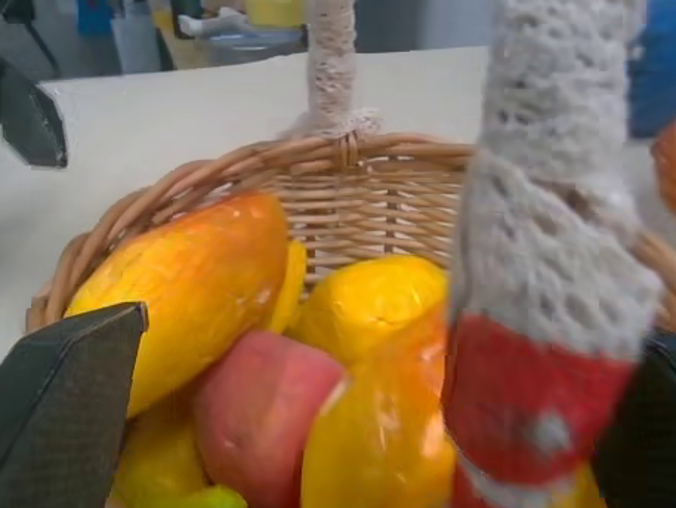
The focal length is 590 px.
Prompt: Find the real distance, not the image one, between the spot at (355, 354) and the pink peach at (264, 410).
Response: 2.1 inches.

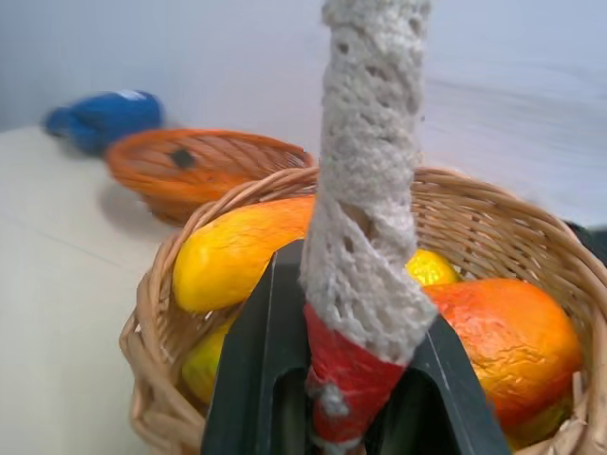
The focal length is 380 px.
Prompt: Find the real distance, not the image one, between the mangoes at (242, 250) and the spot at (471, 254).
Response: 5.9 inches.

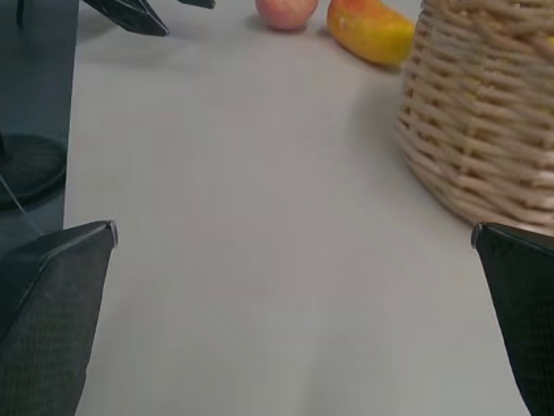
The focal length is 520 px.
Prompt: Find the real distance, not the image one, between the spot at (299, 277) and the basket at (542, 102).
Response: 4.7 inches.

